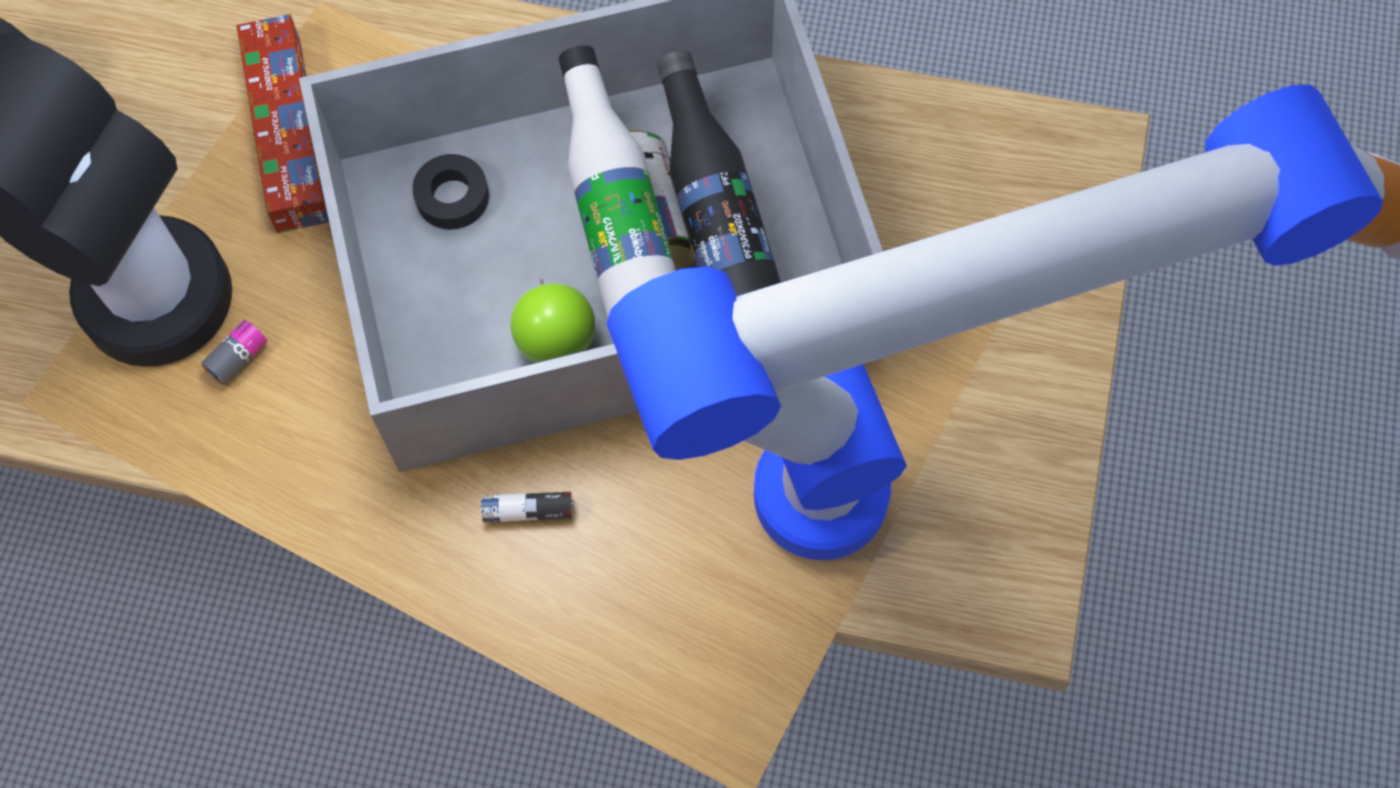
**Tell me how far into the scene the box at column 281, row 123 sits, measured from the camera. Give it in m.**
It's 1.45 m away.

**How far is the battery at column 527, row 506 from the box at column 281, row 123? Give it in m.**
0.40 m or so.

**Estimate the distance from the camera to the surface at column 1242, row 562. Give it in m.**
Maybe 2.06 m.

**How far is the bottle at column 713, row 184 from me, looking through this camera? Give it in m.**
The bottle at column 713, row 184 sits about 1.34 m away.

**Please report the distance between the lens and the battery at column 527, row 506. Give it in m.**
I'd estimate 1.33 m.

